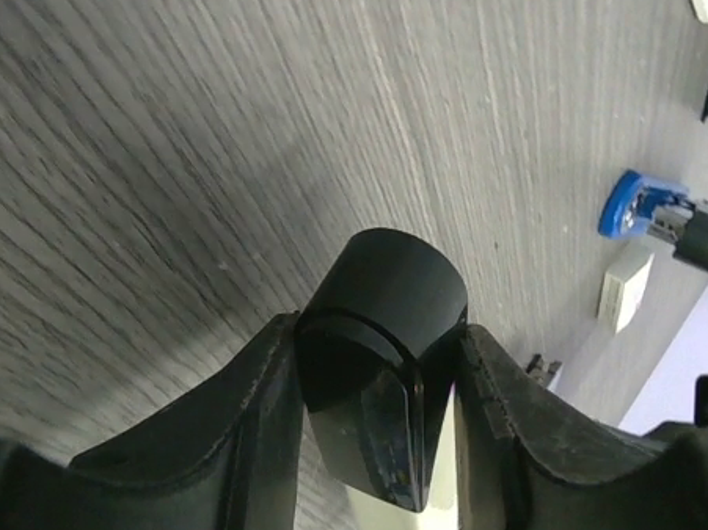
> Is the point at (322,529) or the point at (239,33) the nearer one? Format: JSON
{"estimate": "point at (239,33)"}
> Estimate the distance from the camera to the point at (193,83). (in cm) Format: JSON
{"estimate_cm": 11.4}
> What depth would a depth sensor at the camera report for the point at (62,163)? (in cm) Format: JSON
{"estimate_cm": 10.3}
